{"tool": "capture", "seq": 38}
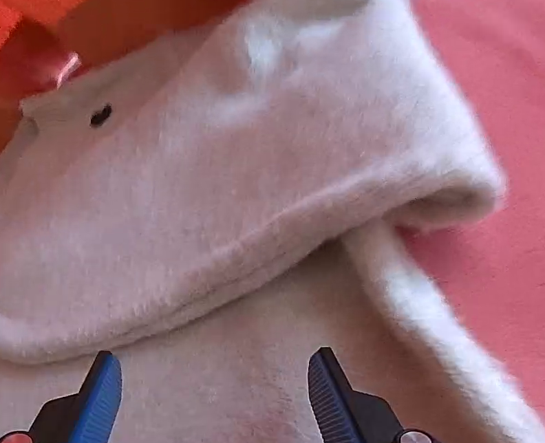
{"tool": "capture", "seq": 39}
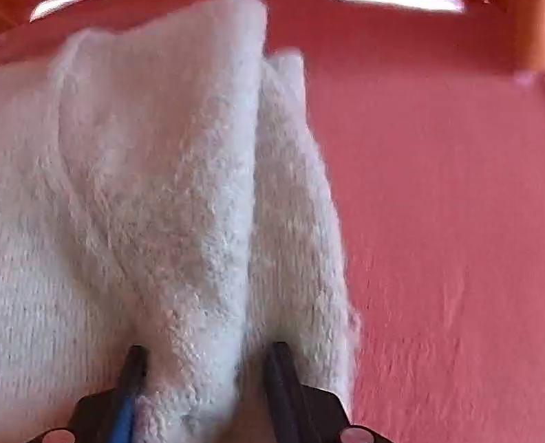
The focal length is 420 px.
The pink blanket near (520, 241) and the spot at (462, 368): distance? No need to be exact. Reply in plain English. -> Around 5 centimeters, point to point.
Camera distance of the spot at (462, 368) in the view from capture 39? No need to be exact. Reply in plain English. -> I'd estimate 11 centimeters.
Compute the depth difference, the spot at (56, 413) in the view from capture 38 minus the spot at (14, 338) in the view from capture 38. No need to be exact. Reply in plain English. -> Depth difference is -14 centimeters.
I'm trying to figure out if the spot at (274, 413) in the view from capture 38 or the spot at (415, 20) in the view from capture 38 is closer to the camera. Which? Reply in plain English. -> The spot at (274, 413) in the view from capture 38 is nearer.
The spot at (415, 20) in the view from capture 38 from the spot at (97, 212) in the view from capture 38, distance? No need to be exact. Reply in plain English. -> Just about 21 centimeters.
